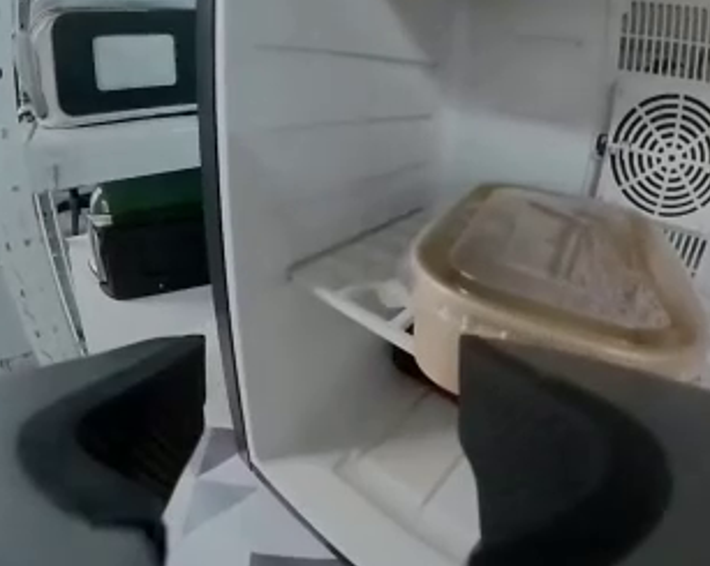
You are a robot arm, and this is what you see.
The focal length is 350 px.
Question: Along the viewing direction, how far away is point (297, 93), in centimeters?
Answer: about 15.5 centimeters

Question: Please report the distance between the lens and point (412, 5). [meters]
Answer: about 0.179 meters

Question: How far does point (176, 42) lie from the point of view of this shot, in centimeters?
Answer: about 39.1 centimeters

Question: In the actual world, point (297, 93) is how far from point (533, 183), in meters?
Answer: about 0.193 meters

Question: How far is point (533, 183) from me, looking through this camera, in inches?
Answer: about 9.8 inches

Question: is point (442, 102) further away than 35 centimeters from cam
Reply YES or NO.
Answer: NO

